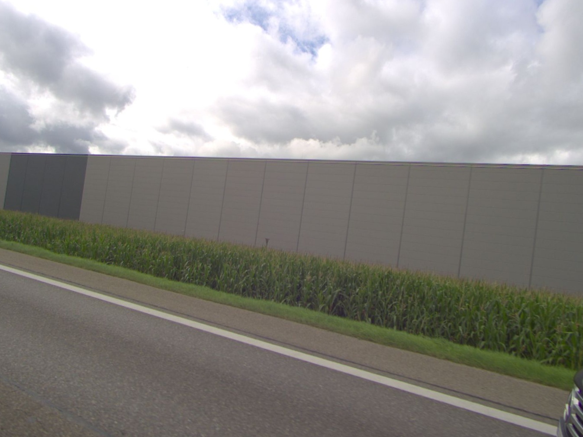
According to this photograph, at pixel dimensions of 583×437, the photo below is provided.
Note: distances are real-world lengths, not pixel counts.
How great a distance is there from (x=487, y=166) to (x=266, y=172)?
102 feet

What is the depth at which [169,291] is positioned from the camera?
9563 mm

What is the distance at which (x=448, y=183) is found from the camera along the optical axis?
54.2m

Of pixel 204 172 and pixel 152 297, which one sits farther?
pixel 204 172

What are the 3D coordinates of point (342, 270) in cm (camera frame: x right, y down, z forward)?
(182, 180, 1544)

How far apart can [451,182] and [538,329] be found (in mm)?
45544

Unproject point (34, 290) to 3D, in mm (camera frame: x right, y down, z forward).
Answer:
(-4515, 1210, 7272)

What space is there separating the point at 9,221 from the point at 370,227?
42.6m

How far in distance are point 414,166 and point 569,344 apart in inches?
1860

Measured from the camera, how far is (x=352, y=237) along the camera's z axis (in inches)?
2332

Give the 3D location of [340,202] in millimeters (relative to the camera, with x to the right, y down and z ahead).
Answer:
(6798, -2167, 60669)

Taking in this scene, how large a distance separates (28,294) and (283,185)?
58.8 m

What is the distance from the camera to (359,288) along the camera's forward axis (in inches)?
549

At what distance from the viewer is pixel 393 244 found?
56.5m

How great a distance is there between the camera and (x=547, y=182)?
4928cm

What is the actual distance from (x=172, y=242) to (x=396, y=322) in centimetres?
1057

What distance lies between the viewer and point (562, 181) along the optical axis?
160 ft

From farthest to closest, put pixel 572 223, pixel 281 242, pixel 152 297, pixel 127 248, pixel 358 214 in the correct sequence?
pixel 281 242, pixel 358 214, pixel 572 223, pixel 127 248, pixel 152 297

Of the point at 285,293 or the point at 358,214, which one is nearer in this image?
the point at 285,293

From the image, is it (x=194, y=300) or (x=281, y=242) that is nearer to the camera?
(x=194, y=300)

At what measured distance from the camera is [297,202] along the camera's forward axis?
63807 millimetres

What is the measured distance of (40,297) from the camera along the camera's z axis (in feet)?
22.3

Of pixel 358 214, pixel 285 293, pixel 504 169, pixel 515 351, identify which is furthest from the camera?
pixel 358 214
